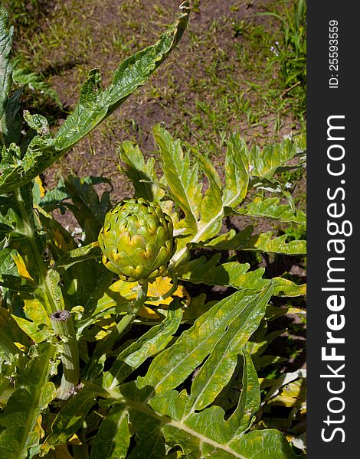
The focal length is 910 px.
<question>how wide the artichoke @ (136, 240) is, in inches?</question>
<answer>3.5 inches</answer>
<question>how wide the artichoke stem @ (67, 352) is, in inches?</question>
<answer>0.9 inches</answer>
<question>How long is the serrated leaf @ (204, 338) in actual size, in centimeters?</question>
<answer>19.6 centimeters</answer>
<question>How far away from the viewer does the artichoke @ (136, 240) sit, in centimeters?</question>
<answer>99.3 centimeters</answer>
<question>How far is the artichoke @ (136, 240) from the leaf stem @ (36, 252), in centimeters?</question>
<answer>18.5 centimeters</answer>
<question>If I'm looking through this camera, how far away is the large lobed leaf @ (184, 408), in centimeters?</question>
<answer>107.1 centimeters</answer>
